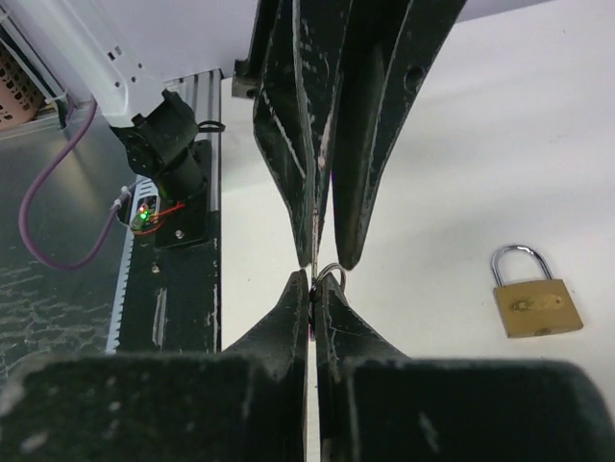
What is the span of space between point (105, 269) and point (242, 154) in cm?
24.7

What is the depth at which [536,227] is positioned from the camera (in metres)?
0.456

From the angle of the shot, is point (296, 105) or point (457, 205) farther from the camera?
point (457, 205)

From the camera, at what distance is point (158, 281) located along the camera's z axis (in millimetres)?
506

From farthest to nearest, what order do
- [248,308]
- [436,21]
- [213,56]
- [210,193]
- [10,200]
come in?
[213,56]
[10,200]
[210,193]
[248,308]
[436,21]

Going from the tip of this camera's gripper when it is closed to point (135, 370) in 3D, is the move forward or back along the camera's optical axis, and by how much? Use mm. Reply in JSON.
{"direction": "back", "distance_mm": 116}

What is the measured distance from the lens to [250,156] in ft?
2.033

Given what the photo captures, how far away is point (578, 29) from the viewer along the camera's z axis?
2.168 ft

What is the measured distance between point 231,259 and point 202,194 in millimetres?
119

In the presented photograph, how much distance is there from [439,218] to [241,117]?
36.9 cm

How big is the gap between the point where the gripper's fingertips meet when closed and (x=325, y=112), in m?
0.061

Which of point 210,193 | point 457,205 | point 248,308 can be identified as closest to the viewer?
point 248,308

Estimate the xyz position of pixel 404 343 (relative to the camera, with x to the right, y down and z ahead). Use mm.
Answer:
(95, 110, 406)

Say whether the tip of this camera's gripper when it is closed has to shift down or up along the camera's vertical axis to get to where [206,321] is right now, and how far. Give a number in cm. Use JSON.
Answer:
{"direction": "down", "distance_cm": 8.3}

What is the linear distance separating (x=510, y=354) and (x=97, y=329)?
442mm

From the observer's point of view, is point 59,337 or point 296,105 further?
point 59,337

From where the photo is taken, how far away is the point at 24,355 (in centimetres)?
47.8

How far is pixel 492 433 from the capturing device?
30mm

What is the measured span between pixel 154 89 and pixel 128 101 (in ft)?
0.116

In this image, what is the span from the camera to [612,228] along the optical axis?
0.437m

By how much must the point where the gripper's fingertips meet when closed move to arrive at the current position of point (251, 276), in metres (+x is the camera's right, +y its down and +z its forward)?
(-0.068, 0.036, 0.341)

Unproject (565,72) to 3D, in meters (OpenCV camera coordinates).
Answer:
(0.383, -0.235, 0.603)

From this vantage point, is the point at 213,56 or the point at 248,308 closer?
the point at 248,308

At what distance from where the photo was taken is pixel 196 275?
0.502m

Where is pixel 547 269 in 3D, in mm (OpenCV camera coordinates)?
(248, 39, 421)

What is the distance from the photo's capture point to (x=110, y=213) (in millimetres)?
591

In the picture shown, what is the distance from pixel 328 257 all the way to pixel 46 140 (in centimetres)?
58.9
